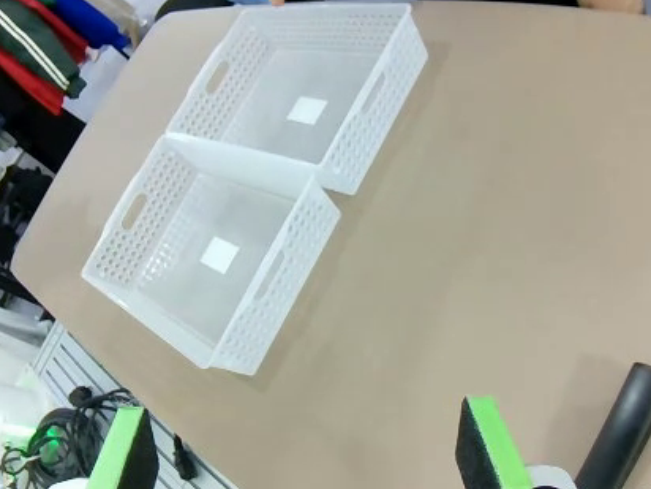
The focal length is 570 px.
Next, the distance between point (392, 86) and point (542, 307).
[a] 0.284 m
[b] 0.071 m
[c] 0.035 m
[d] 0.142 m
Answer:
a
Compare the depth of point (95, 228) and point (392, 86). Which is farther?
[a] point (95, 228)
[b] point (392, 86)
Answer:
a
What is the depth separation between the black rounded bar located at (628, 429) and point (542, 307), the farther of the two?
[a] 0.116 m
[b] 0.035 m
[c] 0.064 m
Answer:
a
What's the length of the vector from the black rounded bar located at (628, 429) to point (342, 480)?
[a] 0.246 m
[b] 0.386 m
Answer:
a
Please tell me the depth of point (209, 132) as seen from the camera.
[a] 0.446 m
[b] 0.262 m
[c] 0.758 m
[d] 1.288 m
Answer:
c
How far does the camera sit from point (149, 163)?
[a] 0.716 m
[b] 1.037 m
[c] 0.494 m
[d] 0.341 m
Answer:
a
